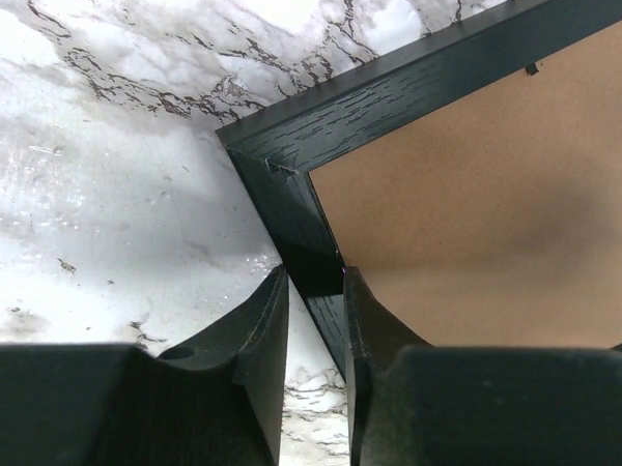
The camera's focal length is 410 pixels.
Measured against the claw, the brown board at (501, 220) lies right.
